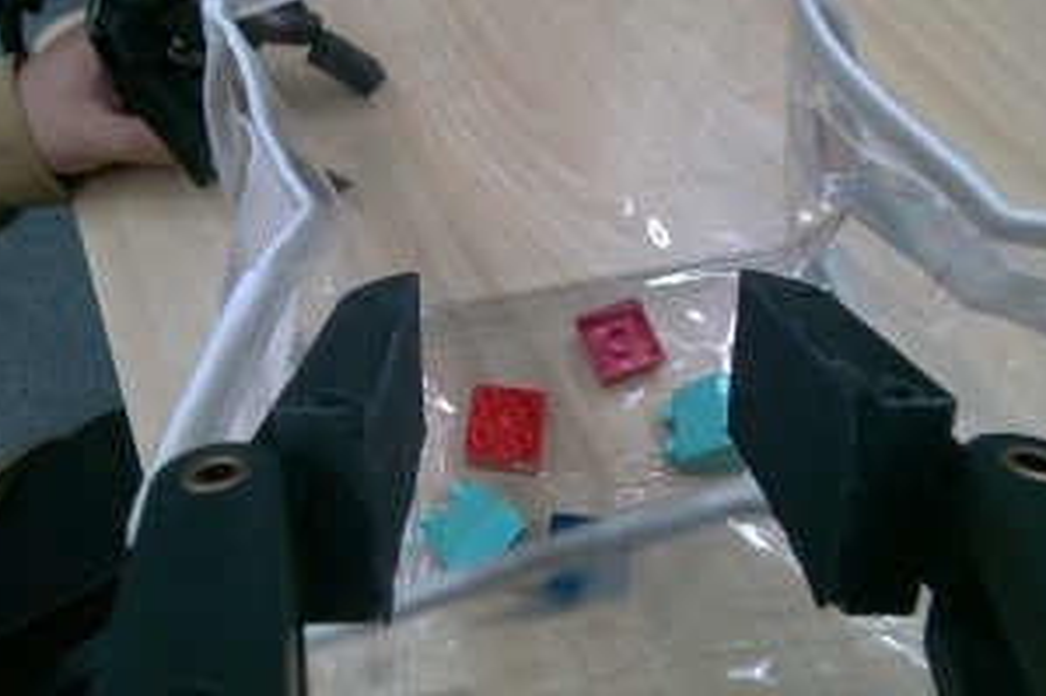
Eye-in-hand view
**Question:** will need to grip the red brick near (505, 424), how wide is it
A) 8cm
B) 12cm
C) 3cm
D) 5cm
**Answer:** C

